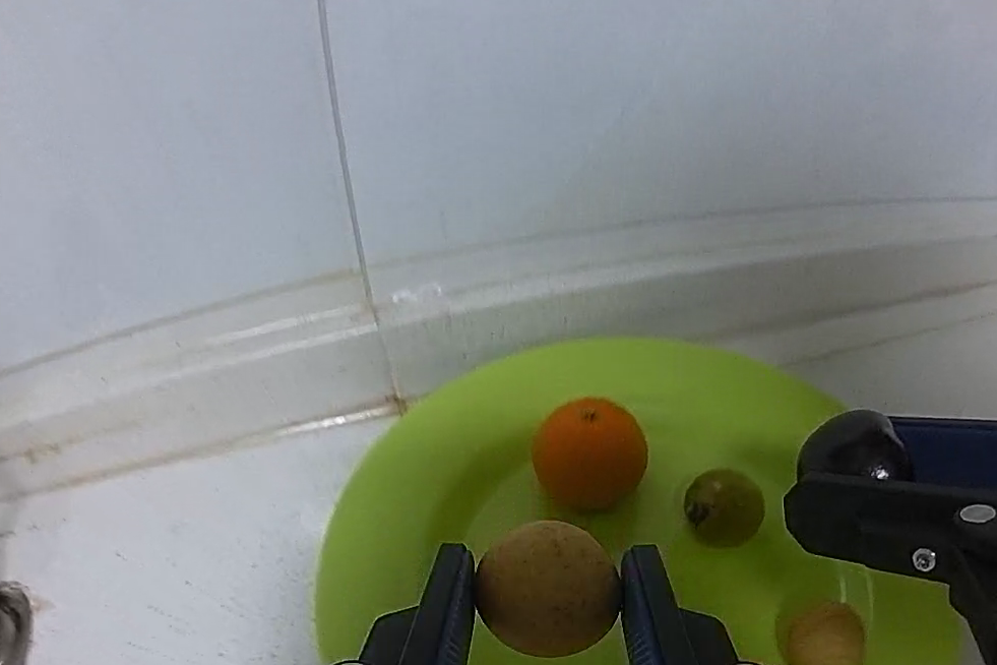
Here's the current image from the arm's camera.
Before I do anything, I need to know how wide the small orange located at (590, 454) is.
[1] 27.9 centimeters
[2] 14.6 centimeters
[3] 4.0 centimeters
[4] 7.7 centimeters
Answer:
3
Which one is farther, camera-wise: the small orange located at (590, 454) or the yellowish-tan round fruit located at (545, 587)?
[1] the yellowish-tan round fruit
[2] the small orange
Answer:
2
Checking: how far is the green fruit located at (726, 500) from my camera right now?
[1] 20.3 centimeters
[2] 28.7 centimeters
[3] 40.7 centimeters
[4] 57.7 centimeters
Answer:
1
